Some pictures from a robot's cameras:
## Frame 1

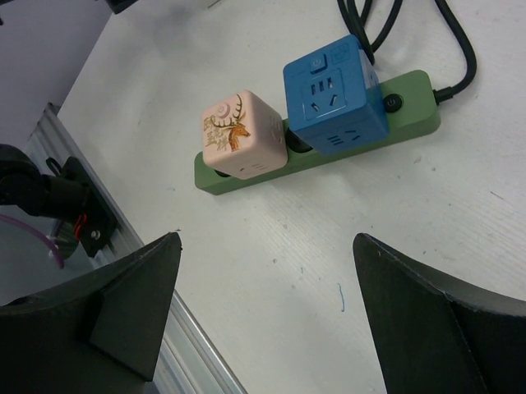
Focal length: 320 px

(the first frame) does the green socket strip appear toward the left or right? right
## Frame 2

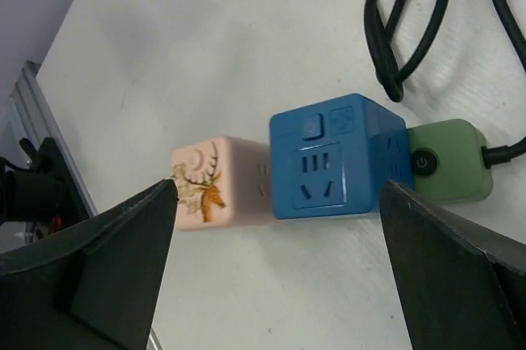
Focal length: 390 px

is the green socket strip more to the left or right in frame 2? right
